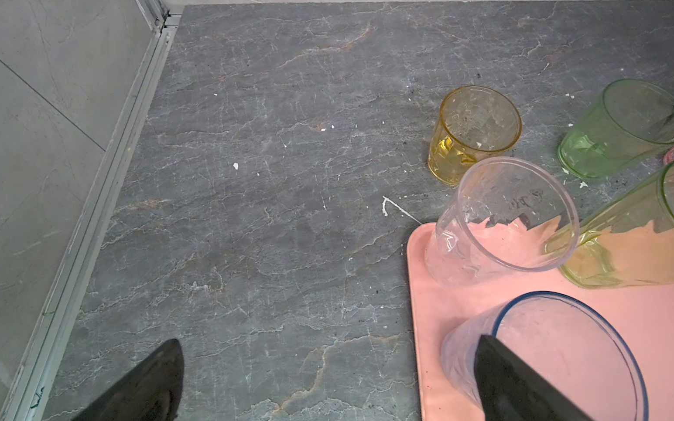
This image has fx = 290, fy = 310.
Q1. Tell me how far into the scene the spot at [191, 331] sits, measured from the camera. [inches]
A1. Its depth is about 12.4 inches.

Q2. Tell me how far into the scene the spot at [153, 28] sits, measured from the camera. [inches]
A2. Its depth is about 21.3 inches.

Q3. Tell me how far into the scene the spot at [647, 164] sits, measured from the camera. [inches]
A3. Its depth is about 15.4 inches.

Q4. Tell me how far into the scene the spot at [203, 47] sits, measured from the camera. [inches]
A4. Its depth is about 18.7 inches.

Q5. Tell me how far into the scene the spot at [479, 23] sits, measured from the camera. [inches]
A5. Its depth is about 19.3 inches.

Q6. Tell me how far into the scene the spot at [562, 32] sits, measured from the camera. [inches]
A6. Its depth is about 19.0 inches.

